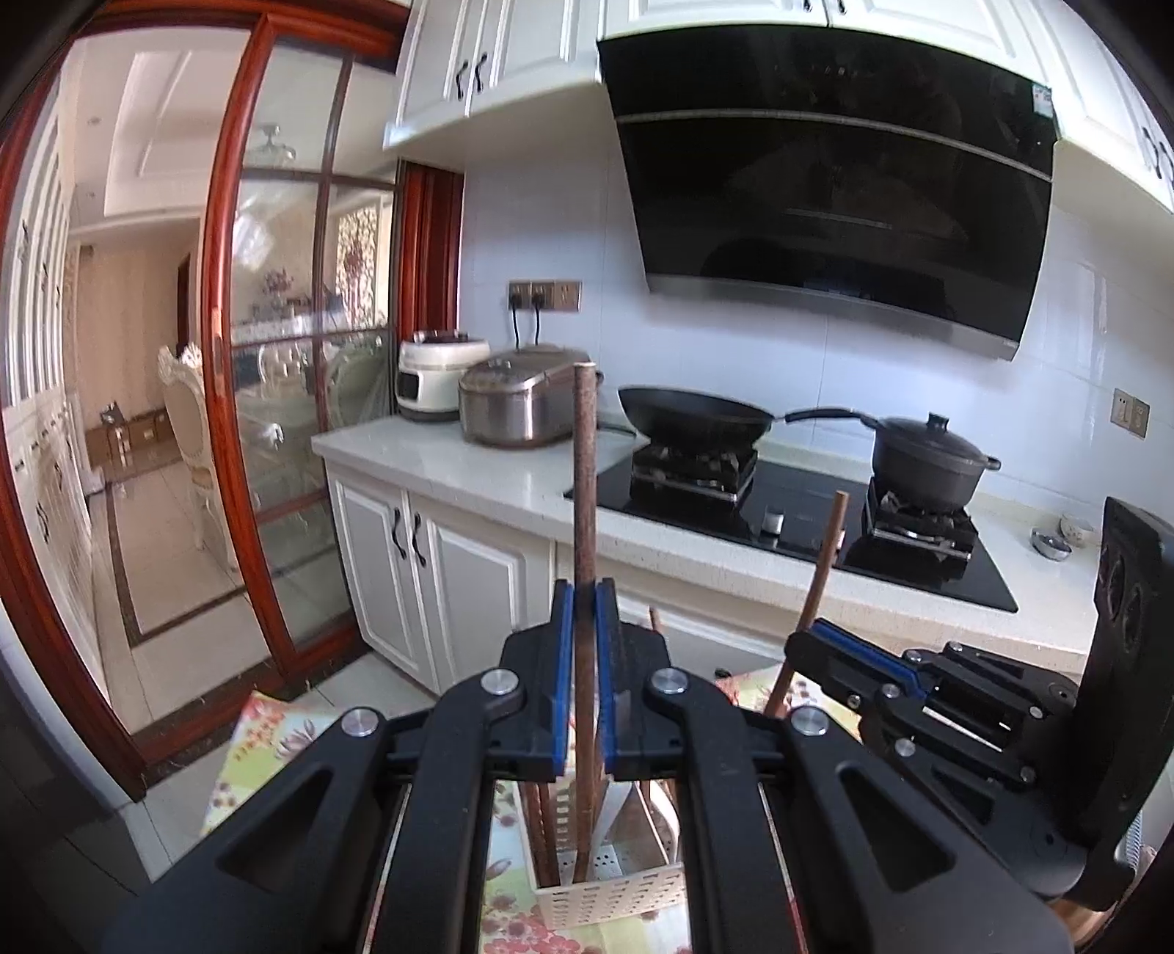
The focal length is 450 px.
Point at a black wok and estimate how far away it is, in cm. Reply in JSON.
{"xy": [695, 422], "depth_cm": 74.2}
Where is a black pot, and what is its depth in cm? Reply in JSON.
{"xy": [927, 465], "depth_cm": 58.5}
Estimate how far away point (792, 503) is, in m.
0.79
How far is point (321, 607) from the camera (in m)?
1.34
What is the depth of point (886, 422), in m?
0.68
